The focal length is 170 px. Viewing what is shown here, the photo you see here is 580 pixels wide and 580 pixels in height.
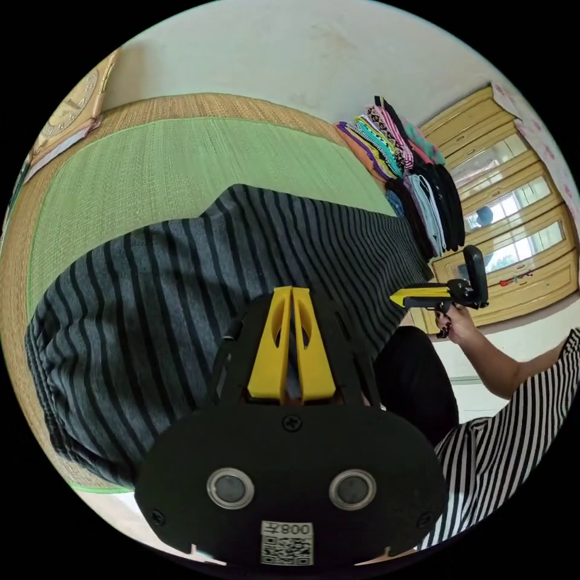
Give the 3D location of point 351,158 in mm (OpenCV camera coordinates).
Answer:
(269, -637, 606)

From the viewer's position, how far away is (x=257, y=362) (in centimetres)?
7.2

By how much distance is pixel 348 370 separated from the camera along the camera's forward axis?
0.227 feet

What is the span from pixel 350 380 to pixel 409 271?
54.5cm

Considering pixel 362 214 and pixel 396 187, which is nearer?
pixel 362 214

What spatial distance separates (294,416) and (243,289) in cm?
17.5

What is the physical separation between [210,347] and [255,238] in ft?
0.481

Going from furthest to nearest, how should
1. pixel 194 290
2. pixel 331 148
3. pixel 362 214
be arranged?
1. pixel 331 148
2. pixel 362 214
3. pixel 194 290

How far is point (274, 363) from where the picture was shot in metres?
0.073

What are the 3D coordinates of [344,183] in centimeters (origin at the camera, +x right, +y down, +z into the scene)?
(17.0, -37.8, 48.2)

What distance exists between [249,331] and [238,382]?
0.029 meters

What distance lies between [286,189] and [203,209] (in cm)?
19.1

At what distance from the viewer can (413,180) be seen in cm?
54.1

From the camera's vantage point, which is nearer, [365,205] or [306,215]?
[306,215]

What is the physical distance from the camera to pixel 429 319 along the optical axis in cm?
156.1

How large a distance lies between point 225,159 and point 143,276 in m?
0.295

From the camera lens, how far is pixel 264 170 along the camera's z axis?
317 mm

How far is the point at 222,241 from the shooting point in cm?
18.6

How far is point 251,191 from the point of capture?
229mm

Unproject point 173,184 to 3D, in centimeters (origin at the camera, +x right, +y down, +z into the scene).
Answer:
(-20.7, -19.1, 21.0)

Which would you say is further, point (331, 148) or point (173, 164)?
point (331, 148)

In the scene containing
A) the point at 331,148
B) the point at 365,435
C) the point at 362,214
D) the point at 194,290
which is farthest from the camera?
the point at 331,148

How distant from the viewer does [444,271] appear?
1.232 meters
